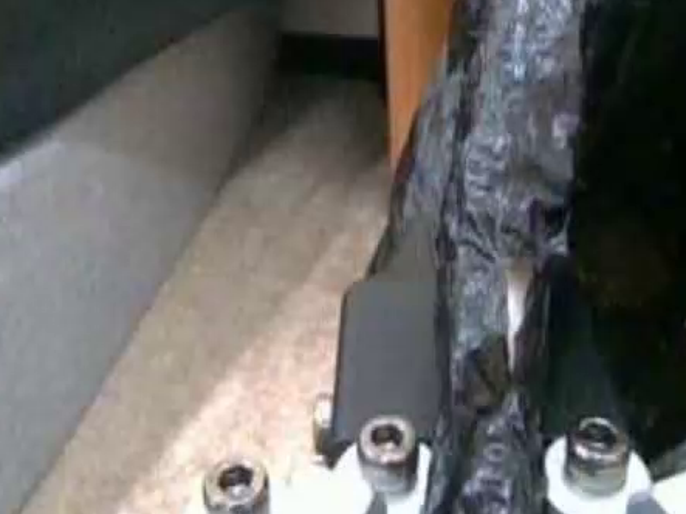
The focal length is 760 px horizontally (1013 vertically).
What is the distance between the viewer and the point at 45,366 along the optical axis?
525mm

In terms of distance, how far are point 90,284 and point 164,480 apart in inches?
5.06

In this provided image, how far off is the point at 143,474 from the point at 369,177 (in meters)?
0.404

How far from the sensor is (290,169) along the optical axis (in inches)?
35.18

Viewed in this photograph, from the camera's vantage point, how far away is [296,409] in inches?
22.50

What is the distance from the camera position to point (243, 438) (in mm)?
554

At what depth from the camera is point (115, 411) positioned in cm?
58.6

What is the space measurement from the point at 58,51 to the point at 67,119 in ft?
0.183

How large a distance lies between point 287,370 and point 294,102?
498 mm

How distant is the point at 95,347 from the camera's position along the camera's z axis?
0.591 metres

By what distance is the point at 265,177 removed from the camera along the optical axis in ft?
2.876

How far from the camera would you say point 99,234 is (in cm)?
58.4

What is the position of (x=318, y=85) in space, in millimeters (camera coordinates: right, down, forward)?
(-34, -186, 1098)

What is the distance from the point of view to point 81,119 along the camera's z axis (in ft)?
1.777

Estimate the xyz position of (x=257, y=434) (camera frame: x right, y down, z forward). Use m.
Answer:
(-0.061, 0.096, 0.554)

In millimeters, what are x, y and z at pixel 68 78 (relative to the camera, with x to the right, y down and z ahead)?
(-173, -85, 490)
